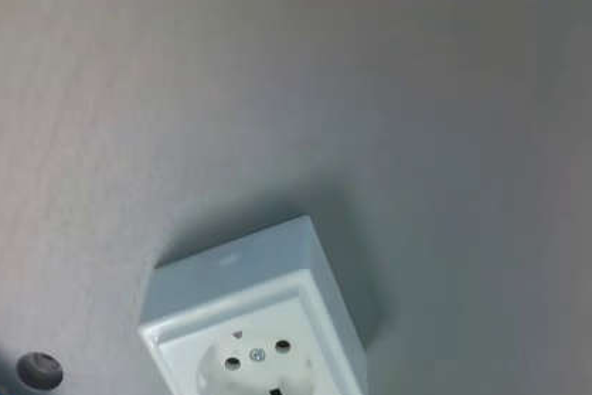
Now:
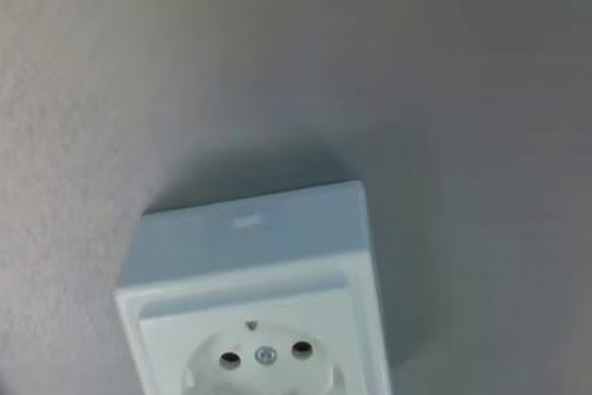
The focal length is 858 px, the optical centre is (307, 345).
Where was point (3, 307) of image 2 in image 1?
[68, 354]
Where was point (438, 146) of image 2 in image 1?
[358, 179]
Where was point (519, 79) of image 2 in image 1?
[405, 121]
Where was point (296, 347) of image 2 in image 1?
[278, 345]
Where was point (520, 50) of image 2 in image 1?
[400, 100]
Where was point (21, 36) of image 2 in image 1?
[46, 160]
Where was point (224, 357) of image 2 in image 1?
[228, 361]
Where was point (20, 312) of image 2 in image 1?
[80, 355]
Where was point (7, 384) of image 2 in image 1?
out of view
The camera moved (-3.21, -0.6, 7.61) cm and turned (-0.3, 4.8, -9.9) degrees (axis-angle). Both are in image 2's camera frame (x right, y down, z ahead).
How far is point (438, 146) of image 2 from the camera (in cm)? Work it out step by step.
Same point in image 1: (358, 179)
Lens distortion: small
Corrected for the turn = (358, 179) rotated by (0.3, -4.8, 9.9) degrees = (315, 180)
Shift in x = 315 - 438 = -123 px
Pixels from centre = 315 - 307 = 8 px
Depth = (focal length * move right - pixels from centre * move ahead) / shift = (858 * (-3.21) - 8 * 7.61) / (-123) = (-2754.18 - 60.88) / (-123) = -2815.06 / (-123) = 22.9 cm
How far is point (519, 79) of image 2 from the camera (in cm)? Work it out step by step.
Same point in image 1: (405, 121)
Lens distortion: small
Corrected for the turn = (405, 121) rotated by (0.3, -4.8, 9.9) degrees = (370, 132)
Shift in x = 370 - 519 = -149 px
Pixels from centre = 370 - 307 = 63 px
Depth = (focal length * move right - pixels from centre * move ahead) / shift = (858 * (-3.21) - 63 * 7.61) / (-149) = (-2754.18 - 479.43) / (-149) = -3233.61 / (-149) = 21.7 cm
